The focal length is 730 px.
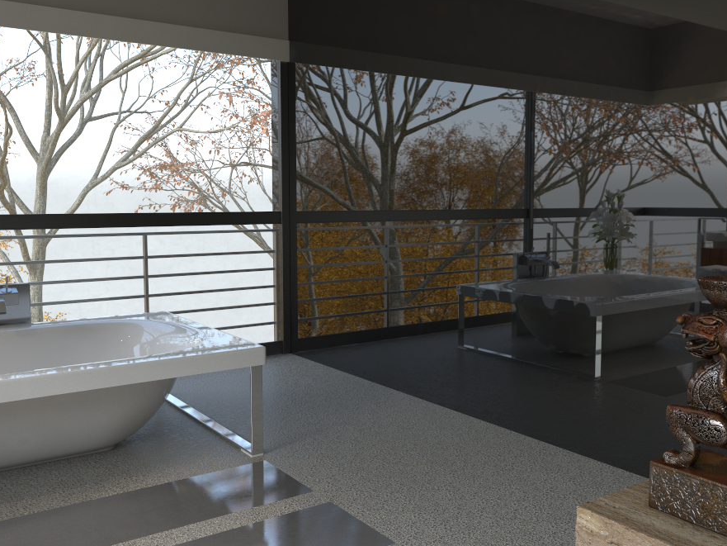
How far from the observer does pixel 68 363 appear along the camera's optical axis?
12.8 feet

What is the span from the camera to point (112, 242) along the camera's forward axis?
20.9 feet

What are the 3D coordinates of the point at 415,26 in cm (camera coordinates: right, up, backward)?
(30, 141, -416)

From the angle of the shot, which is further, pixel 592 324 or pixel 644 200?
pixel 592 324

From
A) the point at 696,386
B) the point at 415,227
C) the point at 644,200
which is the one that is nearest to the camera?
the point at 696,386

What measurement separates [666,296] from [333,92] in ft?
9.02

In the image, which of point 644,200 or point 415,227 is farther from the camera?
point 415,227

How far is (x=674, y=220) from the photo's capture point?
2900mm

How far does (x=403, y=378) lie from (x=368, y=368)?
37cm

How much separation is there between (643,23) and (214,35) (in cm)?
306

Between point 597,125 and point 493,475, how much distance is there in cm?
158

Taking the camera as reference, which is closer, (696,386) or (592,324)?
(696,386)

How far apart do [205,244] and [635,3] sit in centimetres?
486

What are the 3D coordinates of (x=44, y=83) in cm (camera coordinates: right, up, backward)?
(-267, 159, -615)

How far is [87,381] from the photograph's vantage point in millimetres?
2910

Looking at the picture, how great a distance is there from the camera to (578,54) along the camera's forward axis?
3.23 meters

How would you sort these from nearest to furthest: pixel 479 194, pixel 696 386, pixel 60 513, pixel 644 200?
pixel 696 386 → pixel 60 513 → pixel 644 200 → pixel 479 194

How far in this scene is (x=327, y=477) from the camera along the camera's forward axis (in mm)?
3108

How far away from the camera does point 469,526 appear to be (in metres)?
2.64

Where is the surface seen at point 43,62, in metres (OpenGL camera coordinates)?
(-2.71, 1.78, -6.20)

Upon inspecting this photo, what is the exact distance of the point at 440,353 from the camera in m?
4.15

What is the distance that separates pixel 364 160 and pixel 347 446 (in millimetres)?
1928

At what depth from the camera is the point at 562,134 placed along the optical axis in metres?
3.34
